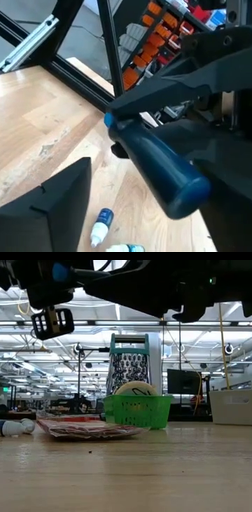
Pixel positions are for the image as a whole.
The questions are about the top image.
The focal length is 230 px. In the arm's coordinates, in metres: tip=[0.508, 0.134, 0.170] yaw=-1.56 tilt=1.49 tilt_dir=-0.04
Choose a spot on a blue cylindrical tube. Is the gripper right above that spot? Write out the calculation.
Blue cylindrical tube: pixel (162, 165)
Going straight down, the gripper lands at: (139, 165)
Offset right in the picture ~ -0.002 m
Offset up in the picture ~ -0.020 m
Picture right, in the arm's axes = (cos(yaw), sin(yaw)) = (cos(-1.56), sin(-1.56)) = (0.011, -1.000)
Picture up, in the arm's axes = (-sin(yaw), cos(yaw)) = (1.000, 0.011)
Move = offset right * picture right + offset up * picture up = -0.002 * (0.011, -1.000) + (-0.020) * (1.000, 0.011) = (-0.020, 0.002) m
Target = tip + move = (0.508, 0.134) + (-0.020, 0.002) = (0.488, 0.136) m
Distance to move = sqrt((-0.020)**2 + 0.002**2) = 0.02010 m
Lined up (within 0.02 m)? 0.02010 >= 0.02, so no
